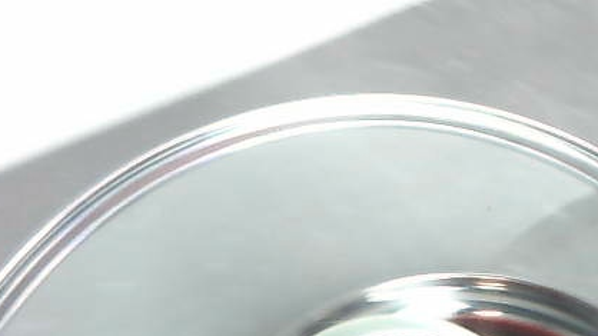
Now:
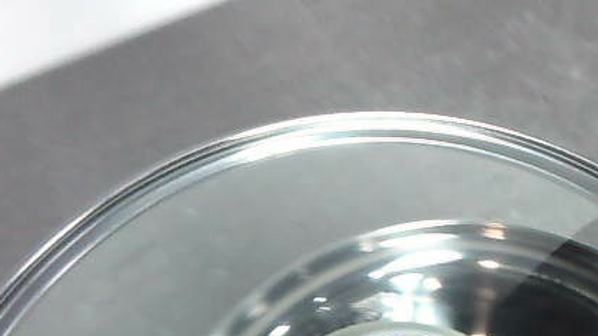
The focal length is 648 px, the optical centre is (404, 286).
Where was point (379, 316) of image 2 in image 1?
out of view
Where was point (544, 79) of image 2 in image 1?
hidden
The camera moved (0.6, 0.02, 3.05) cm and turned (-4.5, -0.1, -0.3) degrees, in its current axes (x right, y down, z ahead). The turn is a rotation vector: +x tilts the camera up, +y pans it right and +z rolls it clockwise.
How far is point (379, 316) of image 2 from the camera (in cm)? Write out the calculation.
In image 1: out of view, so can't triangulate
Depth by eye ~ 17.5 cm
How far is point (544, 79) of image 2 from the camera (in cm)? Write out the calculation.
In image 1: hidden, so can't triangulate
Depth by eye ~ 54.9 cm
